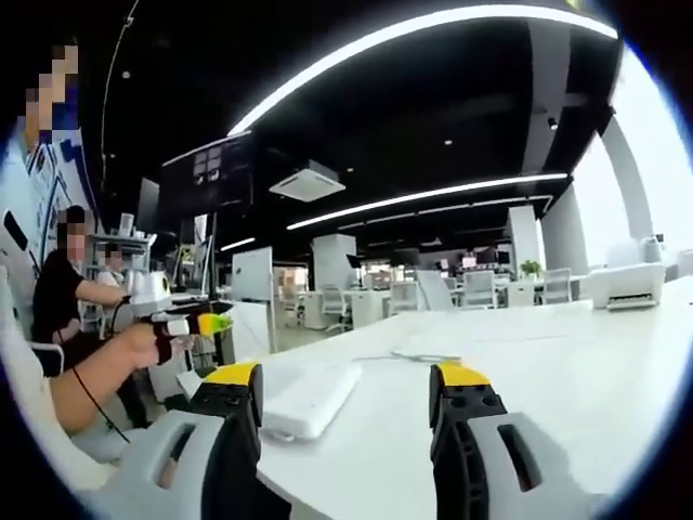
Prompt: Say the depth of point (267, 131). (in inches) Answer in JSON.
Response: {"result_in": 98.0}

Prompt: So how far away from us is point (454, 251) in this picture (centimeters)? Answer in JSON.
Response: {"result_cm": 543.8}

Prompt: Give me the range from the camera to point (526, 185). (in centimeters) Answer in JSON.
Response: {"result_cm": 375.6}

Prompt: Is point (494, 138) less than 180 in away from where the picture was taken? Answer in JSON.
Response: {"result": true}

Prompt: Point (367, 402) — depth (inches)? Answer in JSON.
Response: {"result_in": 11.8}

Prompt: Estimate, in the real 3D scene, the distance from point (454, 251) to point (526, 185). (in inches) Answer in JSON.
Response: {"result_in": 102.2}

